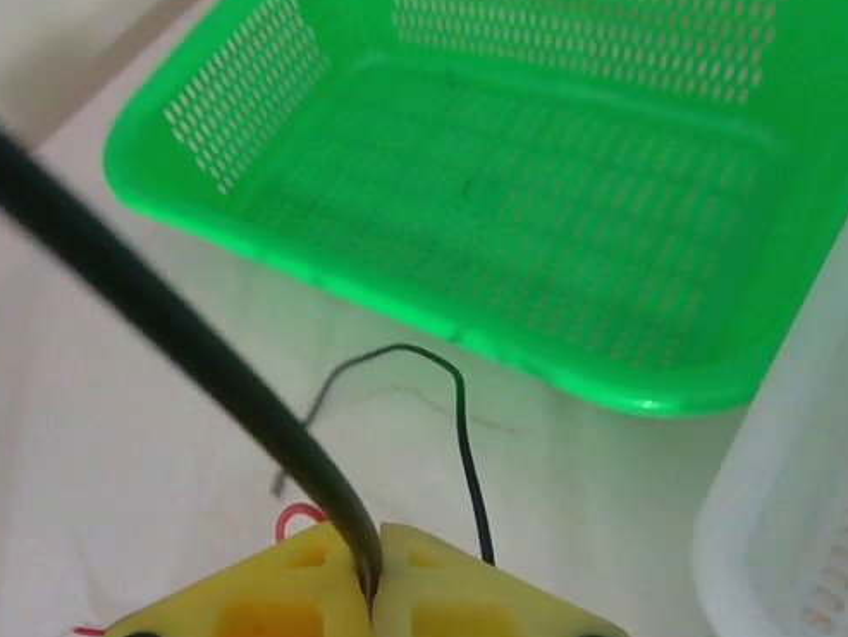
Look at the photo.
Is the white basket at (804, 532) closest to the left or right edge of the photo?
Right
Which of the image's two halves, right or left, should you print if you want the part of the green basket at (575, 145) in the print?
Right
